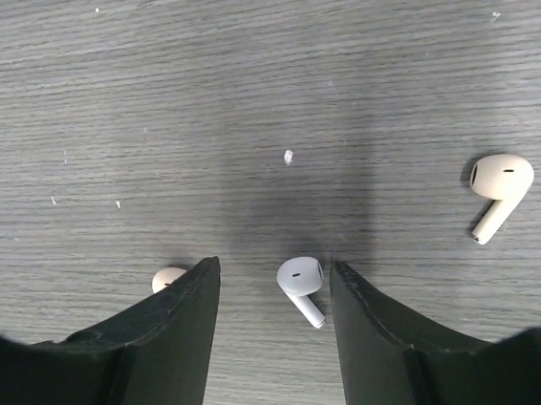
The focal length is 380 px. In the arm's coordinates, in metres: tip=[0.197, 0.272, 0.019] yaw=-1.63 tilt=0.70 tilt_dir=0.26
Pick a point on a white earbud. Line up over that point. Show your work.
White earbud: pixel (162, 277)
Going straight down, the gripper lands at: (275, 271)
Gap right in the image ≈ -0.047 m
Gap up in the image ≈ -0.005 m
Image right, in the arm's axes = (cos(yaw), sin(yaw)) = (cos(-1.63), sin(-1.63)) = (-0.059, -0.998)
Image up, in the arm's axes = (-sin(yaw), cos(yaw)) = (0.998, -0.059)
Move = gap right * image right + gap up * image up = -0.047 * (-0.059, -0.998) + (-0.005) * (0.998, -0.059) = (-0.002, 0.047) m
Goal = tip + move = (0.197, 0.272) + (-0.002, 0.047) = (0.195, 0.319) m
Distance to move = sqrt((-0.002)^2 + 0.047^2) = 0.047 m
Lined up already (within 0.02 m)? 0.047 >= 0.02, so no
